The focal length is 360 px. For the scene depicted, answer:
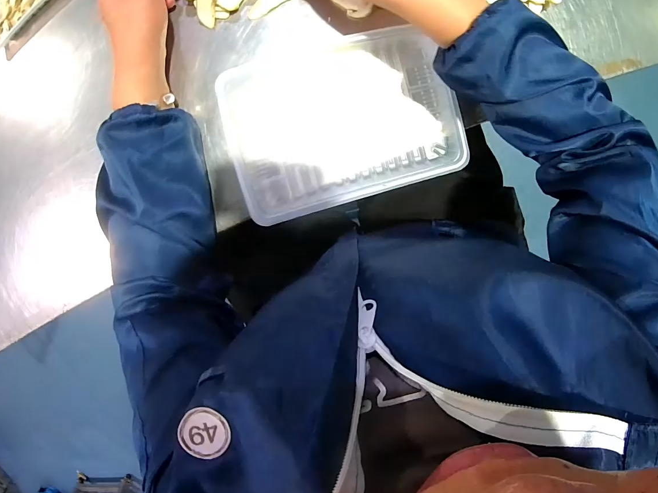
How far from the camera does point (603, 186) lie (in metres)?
0.186

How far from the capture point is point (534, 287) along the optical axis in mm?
169

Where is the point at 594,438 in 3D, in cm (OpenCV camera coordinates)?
(10.4, 8.5, 10.0)

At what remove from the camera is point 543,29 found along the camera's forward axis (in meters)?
0.192

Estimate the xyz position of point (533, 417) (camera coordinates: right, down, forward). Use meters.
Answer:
(0.078, 0.072, 0.113)

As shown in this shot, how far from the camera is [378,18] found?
0.965 feet

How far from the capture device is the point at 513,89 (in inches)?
8.24

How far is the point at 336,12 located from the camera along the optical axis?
0.942ft

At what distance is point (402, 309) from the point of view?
19.4 centimetres

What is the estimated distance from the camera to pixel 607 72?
0.301 metres

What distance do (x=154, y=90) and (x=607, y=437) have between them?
381mm

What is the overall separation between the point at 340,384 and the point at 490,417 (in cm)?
7.6

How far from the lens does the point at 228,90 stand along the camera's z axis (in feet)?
0.957

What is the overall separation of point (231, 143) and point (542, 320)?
284 mm

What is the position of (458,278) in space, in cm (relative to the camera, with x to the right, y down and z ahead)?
(7.3, 1.9, 19.2)
